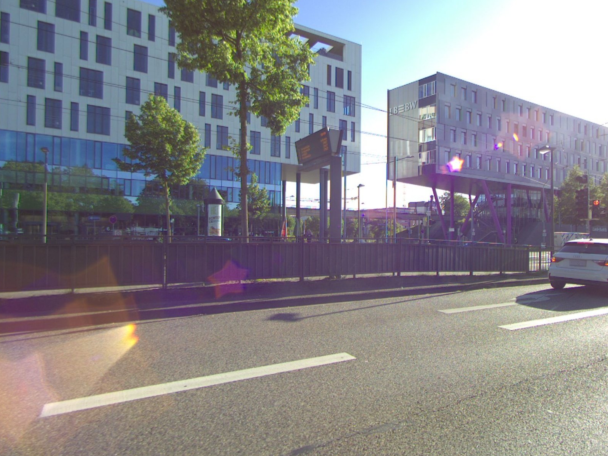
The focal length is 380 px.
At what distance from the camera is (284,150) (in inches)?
1925

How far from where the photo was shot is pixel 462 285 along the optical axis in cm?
983

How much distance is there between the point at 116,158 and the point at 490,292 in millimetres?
16269

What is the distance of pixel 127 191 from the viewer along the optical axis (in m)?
40.4

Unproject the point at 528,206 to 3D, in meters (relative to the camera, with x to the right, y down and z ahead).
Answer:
(47.45, -4.31, 77.15)

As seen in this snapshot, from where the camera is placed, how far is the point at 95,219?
38.9m

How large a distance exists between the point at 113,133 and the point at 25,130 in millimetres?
7207

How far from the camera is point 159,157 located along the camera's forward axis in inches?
697

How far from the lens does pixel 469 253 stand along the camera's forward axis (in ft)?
36.4

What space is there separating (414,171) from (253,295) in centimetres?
6153

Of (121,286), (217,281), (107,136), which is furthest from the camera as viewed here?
(107,136)

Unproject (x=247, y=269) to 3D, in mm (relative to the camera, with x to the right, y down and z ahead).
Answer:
(-1162, 823, 7861)

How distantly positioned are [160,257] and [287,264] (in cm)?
259

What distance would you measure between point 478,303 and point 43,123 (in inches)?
1667

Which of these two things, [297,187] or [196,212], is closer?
[196,212]

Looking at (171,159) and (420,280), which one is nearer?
(420,280)

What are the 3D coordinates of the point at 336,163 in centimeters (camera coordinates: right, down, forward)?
(77, -149, 897)

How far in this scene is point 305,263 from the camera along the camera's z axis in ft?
27.9

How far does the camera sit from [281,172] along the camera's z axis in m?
58.3

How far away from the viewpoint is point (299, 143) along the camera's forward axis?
10269mm

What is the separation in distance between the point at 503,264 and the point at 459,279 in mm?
2786

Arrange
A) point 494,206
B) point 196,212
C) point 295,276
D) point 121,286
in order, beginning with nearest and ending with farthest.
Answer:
point 121,286
point 295,276
point 196,212
point 494,206

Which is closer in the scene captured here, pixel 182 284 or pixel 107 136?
pixel 182 284
